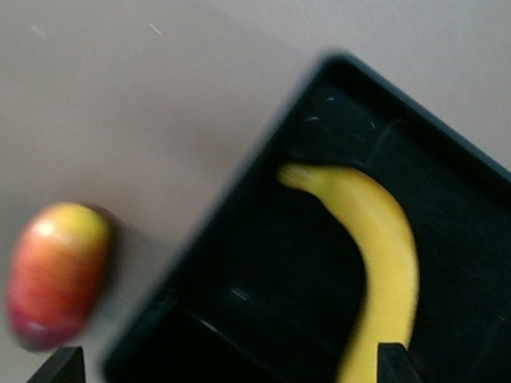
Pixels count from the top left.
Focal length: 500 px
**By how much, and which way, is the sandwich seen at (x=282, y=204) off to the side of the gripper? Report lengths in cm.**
no sandwich in view

**Robot, how far forward along the gripper's pointing direction is the banana seen at (x=382, y=265) from your fingertips? Report lengths in cm.**
16

**How far left/right must the TCP travel to sit in line with the red-yellow mango seen at (x=55, y=273)? Report lengths in cm.**
14 to the left

